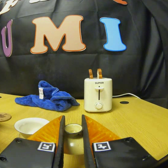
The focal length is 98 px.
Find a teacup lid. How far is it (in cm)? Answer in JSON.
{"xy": [73, 142], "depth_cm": 8.9}
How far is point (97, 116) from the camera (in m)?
0.362
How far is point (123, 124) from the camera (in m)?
0.262
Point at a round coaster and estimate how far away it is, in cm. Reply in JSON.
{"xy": [0, 116], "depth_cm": 27.2}
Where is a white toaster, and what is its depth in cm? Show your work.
Location: (97, 94)
Opposite edges: (83, 94), (112, 94)
Apparent size = 112 - 83 = 29 px
True size ≈ 12.2 cm
Depth = focal length * true size / apparent size = 98 * 12.2 / 29 = 41.2 cm
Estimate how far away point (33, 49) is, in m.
0.635
